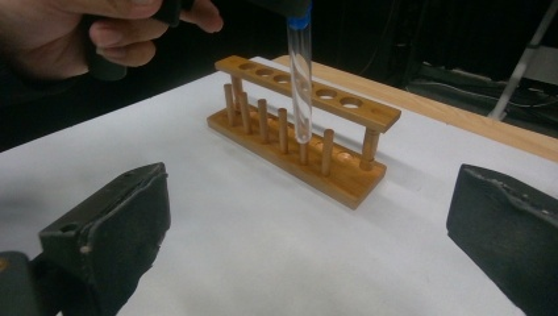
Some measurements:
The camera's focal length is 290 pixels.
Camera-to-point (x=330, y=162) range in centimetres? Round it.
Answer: Around 33cm.
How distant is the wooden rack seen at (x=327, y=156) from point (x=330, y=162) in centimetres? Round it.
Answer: Around 4cm.
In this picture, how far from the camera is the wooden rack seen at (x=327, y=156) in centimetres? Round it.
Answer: Around 29cm.
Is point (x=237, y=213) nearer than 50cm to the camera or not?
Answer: Yes.
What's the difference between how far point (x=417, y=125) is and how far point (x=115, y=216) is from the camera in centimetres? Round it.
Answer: Around 34cm.
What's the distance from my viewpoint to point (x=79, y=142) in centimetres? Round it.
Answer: Around 40cm.
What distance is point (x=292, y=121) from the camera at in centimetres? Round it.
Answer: Around 42cm.
